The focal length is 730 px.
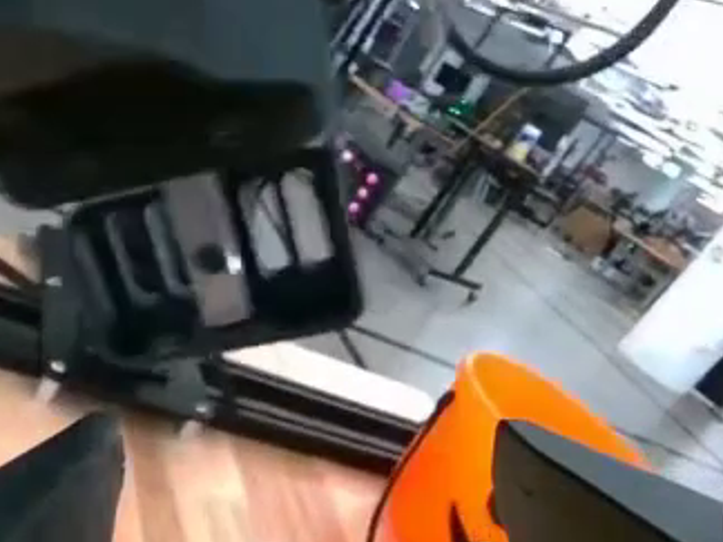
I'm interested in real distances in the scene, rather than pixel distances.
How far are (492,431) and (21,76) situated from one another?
44.4 centimetres

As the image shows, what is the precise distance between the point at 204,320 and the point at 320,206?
1.26 inches

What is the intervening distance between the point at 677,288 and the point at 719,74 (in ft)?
4.204

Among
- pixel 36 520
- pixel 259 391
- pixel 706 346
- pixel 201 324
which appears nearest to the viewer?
pixel 36 520

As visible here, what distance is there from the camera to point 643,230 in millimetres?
5231

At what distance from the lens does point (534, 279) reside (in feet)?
17.503

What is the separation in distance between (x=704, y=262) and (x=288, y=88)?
201.44 inches

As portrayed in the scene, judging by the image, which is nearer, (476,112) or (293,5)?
(293,5)

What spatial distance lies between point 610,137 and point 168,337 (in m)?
5.422

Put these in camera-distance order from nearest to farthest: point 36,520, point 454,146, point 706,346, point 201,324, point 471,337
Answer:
point 36,520 → point 201,324 → point 471,337 → point 706,346 → point 454,146

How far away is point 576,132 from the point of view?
5.294 metres

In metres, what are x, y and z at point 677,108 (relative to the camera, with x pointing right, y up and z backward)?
(1.920, 0.997, -4.963)

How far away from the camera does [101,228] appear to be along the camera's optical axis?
0.137 m

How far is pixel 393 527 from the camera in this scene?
1.820ft

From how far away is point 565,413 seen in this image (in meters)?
0.617

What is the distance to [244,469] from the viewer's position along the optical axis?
1.666 feet

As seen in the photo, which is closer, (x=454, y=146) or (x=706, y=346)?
(x=706, y=346)

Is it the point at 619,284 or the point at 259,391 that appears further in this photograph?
the point at 619,284

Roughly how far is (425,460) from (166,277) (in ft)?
1.395

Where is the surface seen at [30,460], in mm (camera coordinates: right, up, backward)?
(-40, -23, -81)

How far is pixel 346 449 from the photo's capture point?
1.955 ft

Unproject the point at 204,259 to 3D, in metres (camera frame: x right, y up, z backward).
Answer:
(-0.031, 0.002, -0.141)

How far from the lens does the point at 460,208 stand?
5346mm
